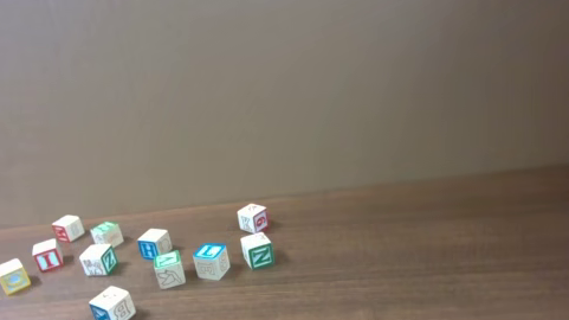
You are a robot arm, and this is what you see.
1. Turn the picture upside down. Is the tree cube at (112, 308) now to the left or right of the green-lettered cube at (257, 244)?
right
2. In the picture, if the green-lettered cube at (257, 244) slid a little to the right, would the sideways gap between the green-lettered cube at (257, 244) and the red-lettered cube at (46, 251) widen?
yes
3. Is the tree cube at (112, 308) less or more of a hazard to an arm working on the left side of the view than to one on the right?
more
